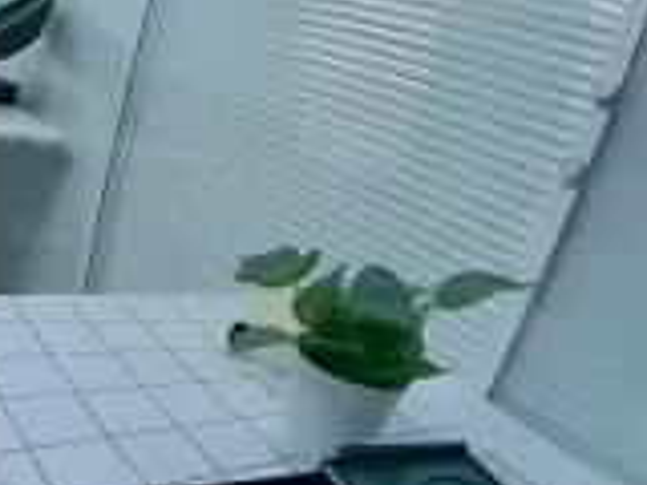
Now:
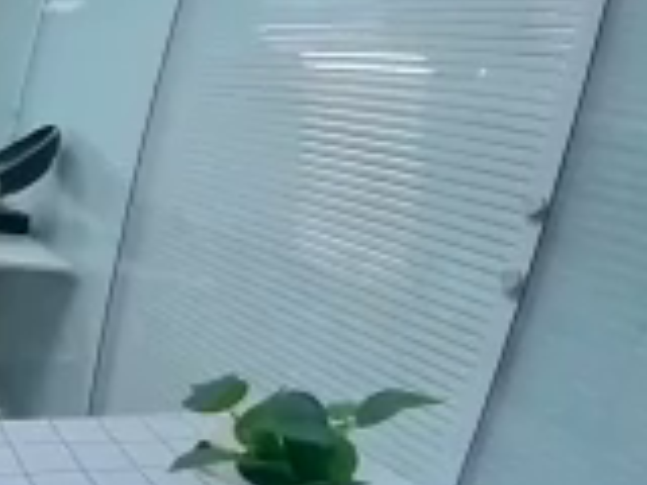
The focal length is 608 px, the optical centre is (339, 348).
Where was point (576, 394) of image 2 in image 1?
[620, 299]
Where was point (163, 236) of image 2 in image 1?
[169, 112]
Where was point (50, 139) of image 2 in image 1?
[43, 1]
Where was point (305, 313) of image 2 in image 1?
[328, 198]
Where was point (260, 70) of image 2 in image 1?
out of view
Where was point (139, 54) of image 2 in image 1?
out of view
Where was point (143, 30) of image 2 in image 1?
out of view
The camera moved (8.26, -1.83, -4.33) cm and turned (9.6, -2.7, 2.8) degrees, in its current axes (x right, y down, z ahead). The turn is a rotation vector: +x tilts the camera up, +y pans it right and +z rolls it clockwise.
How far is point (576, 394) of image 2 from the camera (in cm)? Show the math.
Match in image 1: (620, 299)
Lens distortion: too large to triangulate
Depth ≈ 76.1 cm
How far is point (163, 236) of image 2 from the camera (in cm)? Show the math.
Match in image 1: (169, 112)
Lens distortion: too large to triangulate
Depth ≈ 141.2 cm
